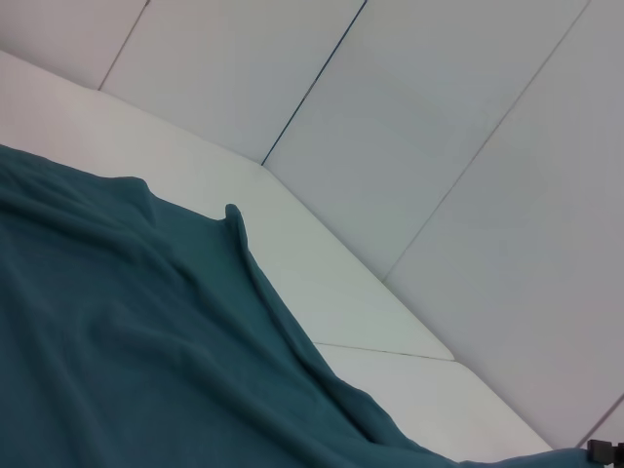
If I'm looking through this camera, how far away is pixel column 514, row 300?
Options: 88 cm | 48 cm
88 cm
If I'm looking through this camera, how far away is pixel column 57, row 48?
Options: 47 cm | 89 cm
89 cm
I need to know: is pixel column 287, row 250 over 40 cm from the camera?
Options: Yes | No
Yes
